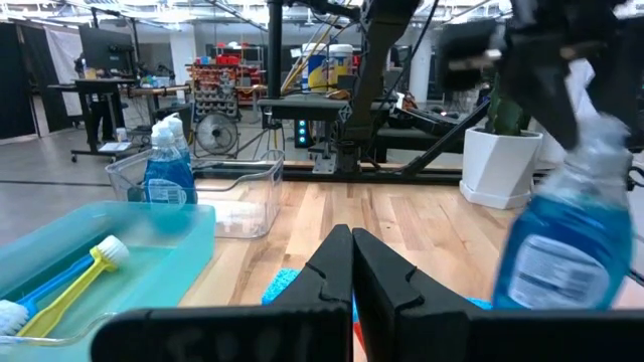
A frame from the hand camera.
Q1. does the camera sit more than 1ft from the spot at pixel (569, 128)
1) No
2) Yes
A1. 1

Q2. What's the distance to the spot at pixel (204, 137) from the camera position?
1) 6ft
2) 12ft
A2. 2

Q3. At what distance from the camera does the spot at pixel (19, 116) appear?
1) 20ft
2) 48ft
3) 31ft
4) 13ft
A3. 4

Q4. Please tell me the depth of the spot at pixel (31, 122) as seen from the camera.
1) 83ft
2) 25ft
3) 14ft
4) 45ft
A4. 3

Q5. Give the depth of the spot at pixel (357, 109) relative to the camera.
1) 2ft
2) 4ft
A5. 1

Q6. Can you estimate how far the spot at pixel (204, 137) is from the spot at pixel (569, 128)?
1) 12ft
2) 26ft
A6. 1

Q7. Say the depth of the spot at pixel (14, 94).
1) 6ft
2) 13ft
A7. 2

